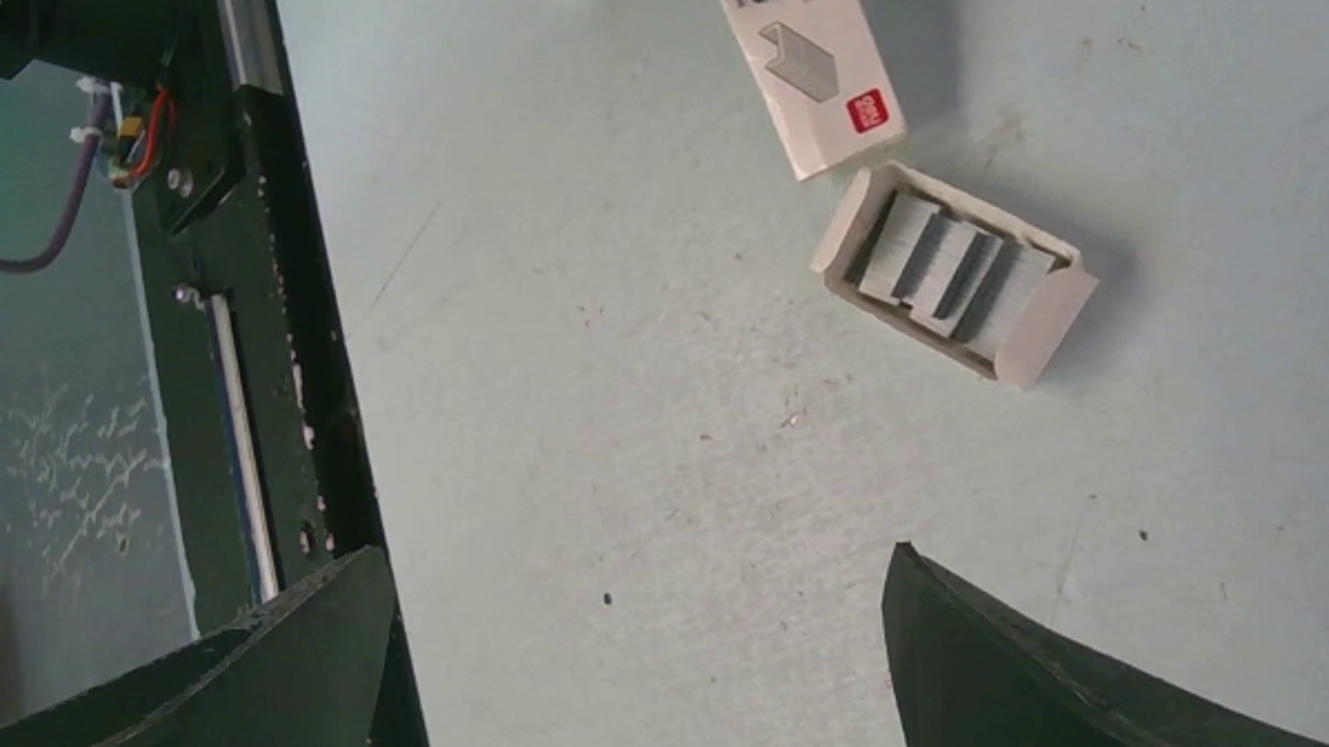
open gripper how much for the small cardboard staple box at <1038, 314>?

4 centimeters.

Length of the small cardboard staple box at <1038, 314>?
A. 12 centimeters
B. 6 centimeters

B.

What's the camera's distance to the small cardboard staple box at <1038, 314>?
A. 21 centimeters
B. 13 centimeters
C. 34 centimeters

A.

